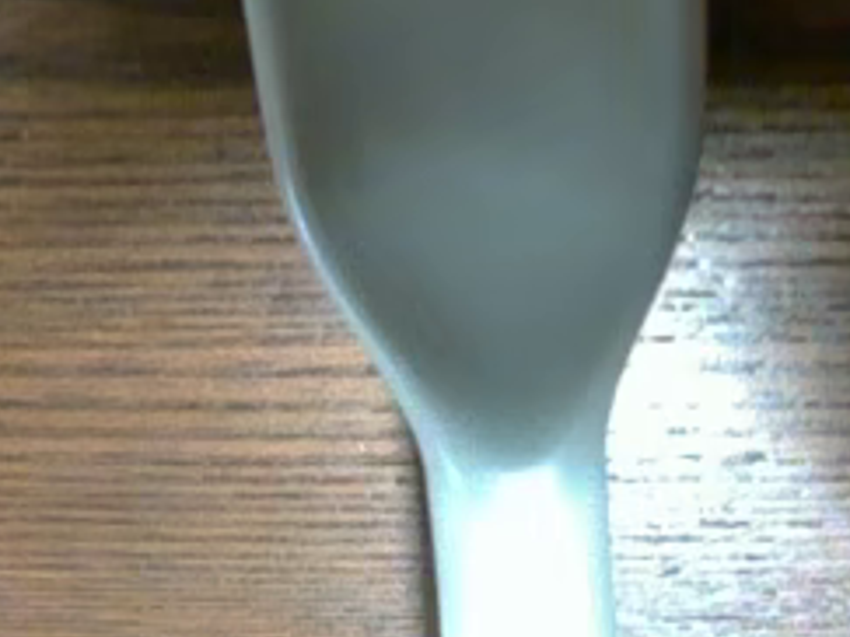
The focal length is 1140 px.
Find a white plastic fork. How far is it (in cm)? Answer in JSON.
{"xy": [477, 19], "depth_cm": 6.3}
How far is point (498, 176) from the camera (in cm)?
6.7
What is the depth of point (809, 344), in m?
0.082
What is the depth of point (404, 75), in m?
0.065
